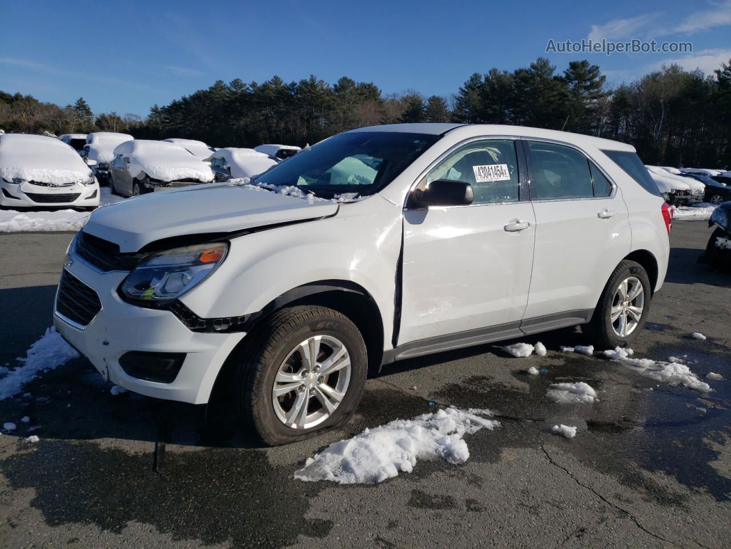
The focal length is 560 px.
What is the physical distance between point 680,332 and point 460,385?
10.4ft

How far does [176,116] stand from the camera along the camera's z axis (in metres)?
67.9

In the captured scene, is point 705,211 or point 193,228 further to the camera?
point 705,211

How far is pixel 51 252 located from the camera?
26.1 ft

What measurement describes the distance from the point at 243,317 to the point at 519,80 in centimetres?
4918

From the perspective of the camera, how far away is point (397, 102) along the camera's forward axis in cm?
6862

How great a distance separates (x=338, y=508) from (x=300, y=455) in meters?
0.52

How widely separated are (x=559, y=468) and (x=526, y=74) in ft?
161

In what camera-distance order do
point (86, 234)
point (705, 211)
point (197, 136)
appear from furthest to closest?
point (197, 136), point (705, 211), point (86, 234)

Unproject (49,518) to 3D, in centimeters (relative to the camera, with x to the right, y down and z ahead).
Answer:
(-138, 106, 243)

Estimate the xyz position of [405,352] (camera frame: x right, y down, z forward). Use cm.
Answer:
(26, 51, 362)

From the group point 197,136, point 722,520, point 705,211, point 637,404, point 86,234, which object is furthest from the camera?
point 197,136

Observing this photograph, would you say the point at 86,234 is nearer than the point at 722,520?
No

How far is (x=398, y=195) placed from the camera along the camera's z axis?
11.4ft

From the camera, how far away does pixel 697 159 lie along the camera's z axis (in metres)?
49.4

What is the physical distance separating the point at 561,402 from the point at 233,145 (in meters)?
55.4

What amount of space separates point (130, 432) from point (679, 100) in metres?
58.7

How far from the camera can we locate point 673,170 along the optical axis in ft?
89.8

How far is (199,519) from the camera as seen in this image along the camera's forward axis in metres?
2.48

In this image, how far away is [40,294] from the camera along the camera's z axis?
5.74 meters

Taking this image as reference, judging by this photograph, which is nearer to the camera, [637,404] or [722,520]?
[722,520]

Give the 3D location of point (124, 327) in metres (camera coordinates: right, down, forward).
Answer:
(-1.19, 0.26, 2.76)

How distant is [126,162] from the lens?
14000 millimetres
